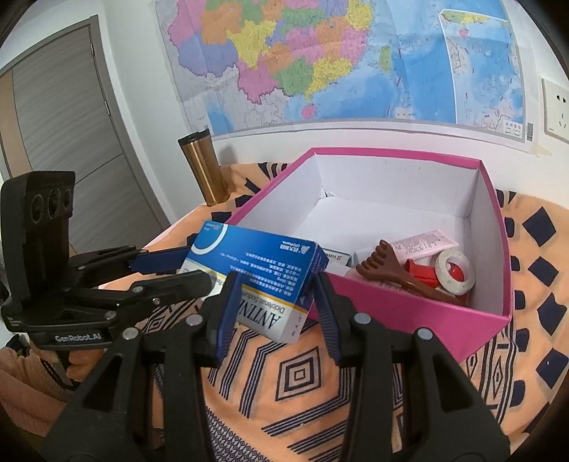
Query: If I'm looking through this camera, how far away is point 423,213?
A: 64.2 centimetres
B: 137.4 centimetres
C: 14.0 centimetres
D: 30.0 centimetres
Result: D
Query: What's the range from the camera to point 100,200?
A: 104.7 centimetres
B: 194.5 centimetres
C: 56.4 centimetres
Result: A
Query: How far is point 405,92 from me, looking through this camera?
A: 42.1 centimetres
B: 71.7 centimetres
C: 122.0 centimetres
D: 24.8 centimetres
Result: D
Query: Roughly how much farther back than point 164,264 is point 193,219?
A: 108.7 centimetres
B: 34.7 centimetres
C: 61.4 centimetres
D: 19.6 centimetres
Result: B
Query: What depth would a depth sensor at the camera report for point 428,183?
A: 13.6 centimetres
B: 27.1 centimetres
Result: B
